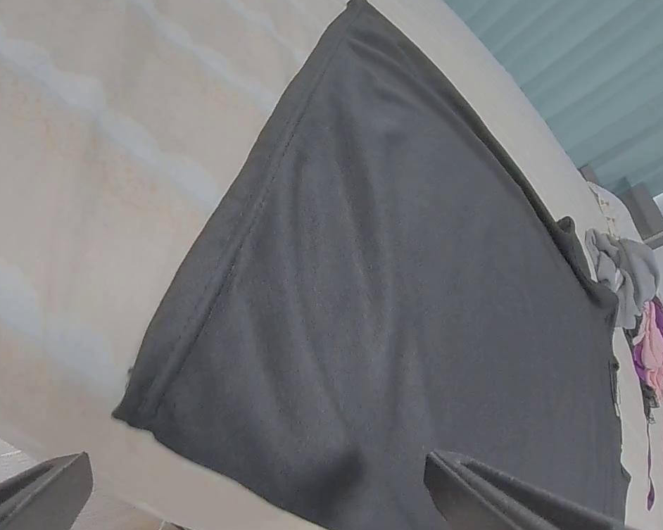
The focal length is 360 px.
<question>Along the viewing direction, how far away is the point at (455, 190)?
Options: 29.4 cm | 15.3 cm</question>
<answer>29.4 cm</answer>
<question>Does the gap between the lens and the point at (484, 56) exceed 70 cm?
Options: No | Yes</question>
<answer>Yes</answer>
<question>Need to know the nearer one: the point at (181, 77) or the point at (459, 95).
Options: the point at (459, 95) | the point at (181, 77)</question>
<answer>the point at (181, 77)</answer>
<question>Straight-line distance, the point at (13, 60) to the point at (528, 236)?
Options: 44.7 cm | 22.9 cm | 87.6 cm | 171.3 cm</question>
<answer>44.7 cm</answer>
